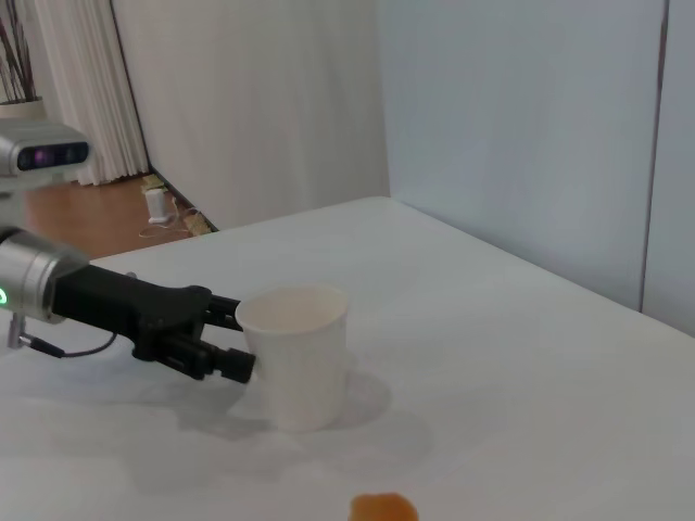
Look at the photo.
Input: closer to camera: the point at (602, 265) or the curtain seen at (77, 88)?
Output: point at (602, 265)
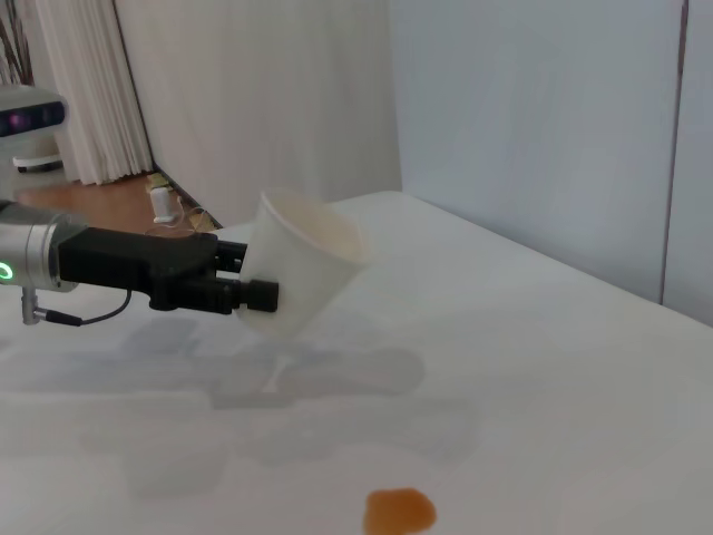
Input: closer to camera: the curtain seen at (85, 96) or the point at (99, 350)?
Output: point at (99, 350)
